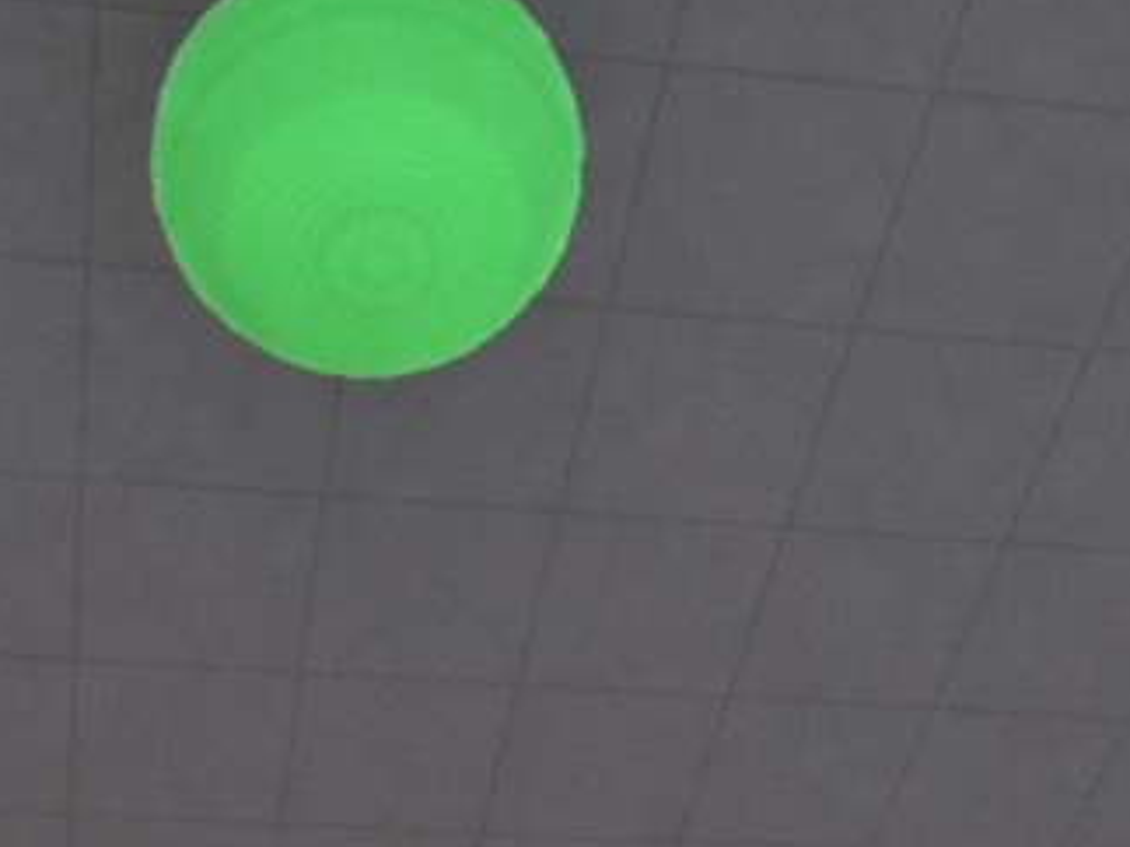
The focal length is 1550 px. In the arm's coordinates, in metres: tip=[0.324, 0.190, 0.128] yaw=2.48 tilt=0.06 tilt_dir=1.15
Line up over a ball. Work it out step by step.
Ball: at (365, 159)
Spot straight below the gripper: (413, 186)
Error right in the image ≈ -0.005 m
Error up in the image ≈ 0.004 m
Image right, in the arm's axes = (cos(yaw), sin(yaw)) = (cos(2.48), sin(2.48)) = (-0.789, 0.614)
Image up, in the arm's axes = (-sin(yaw), cos(yaw)) = (-0.614, -0.789)
Move = error right × image right + error up × image up = -0.005 × (-0.789, 0.614) + 0.004 × (-0.614, -0.789) = (0.001, -0.006) m
Goal = tip + move = (0.324, 0.190) + (0.001, -0.006) = (0.325, 0.184) m
Distance to move = √(0.001² + (-0.006)²) = 0.006 m
Lined up already (within 0.02 m)? 0.006 < 0.02, so yes
